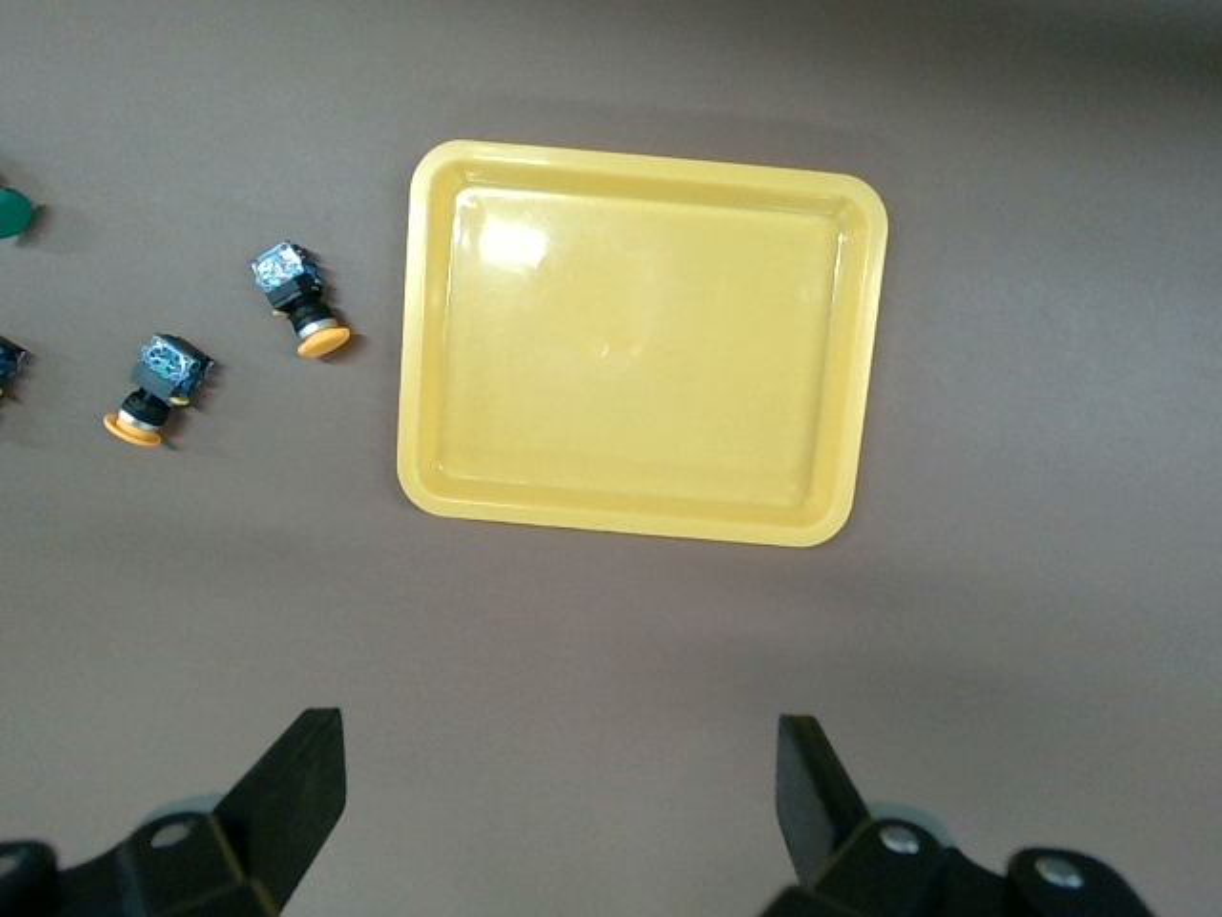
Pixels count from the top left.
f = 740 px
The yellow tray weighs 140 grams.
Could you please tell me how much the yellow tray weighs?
The yellow tray weighs 140 grams.
Determine the physical width of the yellow tray at (640, 342). Reply in plain English.
It's about 13.2 inches across.
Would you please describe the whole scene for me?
An empty, shiny yellow tray with rounded corners lies on a plain grey-brown surface. To its left are a couple of small parts with orange caps and dark bodies, and other items are partly cut off at the left edge. Two black gripper fingers reach in from the bottom of the view.
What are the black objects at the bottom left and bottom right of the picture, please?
Gripper fingers
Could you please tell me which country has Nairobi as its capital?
Nairobi is the capital of Kenya.
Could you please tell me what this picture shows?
It shows a yellow tray on a plain greyish surface, with some small push-button-like parts to its left and dark gripper jaws along the bottom edge.
